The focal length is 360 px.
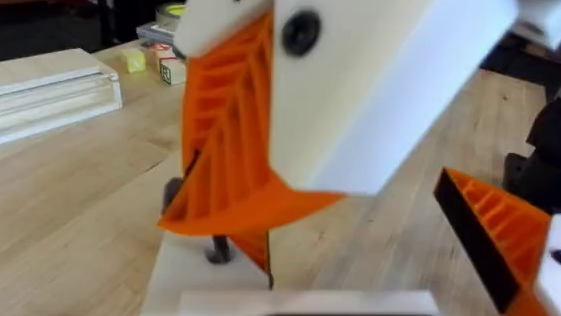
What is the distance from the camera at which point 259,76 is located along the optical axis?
4.23 inches

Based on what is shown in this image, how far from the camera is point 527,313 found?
0.433 ft

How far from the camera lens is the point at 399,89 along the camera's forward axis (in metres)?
0.078

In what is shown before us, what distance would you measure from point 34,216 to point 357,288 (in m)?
0.313

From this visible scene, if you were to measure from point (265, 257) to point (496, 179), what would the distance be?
1.504 feet

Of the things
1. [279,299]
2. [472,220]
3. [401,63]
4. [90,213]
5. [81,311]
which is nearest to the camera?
[401,63]

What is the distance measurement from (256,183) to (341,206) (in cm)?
32.6

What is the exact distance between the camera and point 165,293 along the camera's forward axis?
0.113 m

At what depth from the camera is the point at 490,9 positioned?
7.6 cm

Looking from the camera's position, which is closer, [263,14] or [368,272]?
[263,14]

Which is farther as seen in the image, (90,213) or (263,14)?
(90,213)

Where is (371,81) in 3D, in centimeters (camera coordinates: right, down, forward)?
(1.9, -1.6, 7.6)

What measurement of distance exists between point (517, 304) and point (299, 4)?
133mm

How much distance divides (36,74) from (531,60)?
6.149 feet

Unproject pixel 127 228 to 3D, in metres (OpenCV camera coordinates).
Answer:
(-0.148, 0.068, 0.347)

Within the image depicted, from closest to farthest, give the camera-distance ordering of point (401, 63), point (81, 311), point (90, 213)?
point (401, 63) → point (81, 311) → point (90, 213)

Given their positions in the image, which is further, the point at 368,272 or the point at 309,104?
the point at 368,272

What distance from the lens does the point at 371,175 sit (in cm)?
8.9

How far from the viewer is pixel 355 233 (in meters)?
0.387

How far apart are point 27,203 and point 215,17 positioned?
1.096ft

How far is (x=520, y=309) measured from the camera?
5.33 inches

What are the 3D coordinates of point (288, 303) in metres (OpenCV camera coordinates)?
(0.002, 0.044, 0.109)

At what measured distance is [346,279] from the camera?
0.337 m
